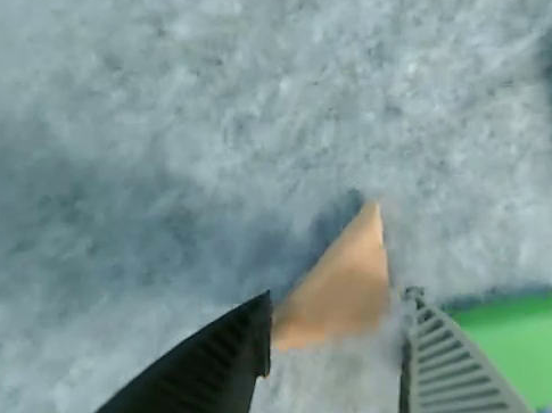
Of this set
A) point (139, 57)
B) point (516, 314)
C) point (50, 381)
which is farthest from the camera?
point (50, 381)

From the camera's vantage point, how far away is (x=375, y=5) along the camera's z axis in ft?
0.31

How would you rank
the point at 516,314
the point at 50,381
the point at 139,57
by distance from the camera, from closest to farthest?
1. the point at 139,57
2. the point at 516,314
3. the point at 50,381

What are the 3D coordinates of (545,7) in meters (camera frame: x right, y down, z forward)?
(0.049, -0.036, 0.095)

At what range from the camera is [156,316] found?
13.1cm

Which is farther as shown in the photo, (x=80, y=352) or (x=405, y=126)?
(x=80, y=352)

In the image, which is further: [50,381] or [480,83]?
[50,381]

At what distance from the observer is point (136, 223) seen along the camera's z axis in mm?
118

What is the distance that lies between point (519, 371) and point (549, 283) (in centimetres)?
2.4

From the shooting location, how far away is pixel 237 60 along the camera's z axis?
0.10m

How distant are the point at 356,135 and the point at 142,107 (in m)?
0.04

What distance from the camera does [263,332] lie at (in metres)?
0.12

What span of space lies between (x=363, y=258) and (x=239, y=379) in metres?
0.04

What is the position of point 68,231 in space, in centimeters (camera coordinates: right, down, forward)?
(-4.7, 0.6, 11.9)

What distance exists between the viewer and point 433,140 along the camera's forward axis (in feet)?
0.35

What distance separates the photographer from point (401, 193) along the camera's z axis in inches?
4.49

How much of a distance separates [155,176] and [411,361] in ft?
0.21

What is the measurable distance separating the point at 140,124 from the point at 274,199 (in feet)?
0.11

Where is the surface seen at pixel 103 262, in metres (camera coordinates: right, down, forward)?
(-0.041, 0.013, 0.123)

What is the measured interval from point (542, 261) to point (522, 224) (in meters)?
0.01

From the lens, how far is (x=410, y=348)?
0.10 m

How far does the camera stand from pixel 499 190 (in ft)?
0.37
